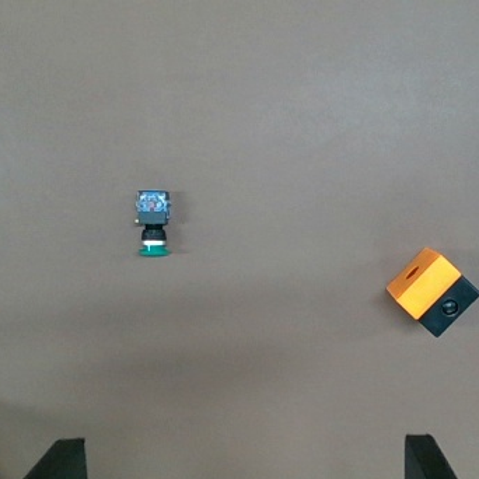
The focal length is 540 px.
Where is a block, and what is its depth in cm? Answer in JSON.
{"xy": [429, 287], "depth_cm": 60.1}
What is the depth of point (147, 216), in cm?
64.7
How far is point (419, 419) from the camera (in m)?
0.70
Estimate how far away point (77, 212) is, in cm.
67.8
